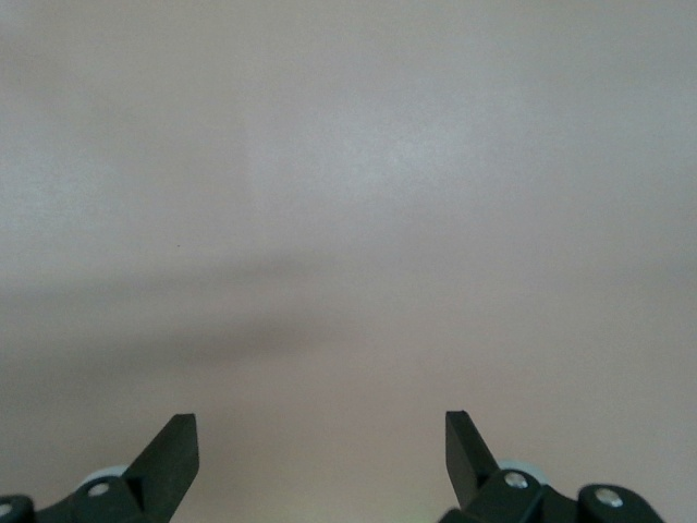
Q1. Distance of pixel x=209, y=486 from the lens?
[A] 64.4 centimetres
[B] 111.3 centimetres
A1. [A]

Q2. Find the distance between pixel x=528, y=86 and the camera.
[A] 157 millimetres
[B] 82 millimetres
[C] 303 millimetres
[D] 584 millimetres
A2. [D]

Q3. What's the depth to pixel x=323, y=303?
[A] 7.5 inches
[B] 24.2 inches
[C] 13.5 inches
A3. [B]

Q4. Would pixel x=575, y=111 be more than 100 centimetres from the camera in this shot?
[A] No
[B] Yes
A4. [A]

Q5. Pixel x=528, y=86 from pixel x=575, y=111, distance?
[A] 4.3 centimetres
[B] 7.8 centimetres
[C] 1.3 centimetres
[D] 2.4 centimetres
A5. [B]

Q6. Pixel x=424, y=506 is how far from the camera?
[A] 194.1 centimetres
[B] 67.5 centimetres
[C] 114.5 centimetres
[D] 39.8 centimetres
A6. [B]

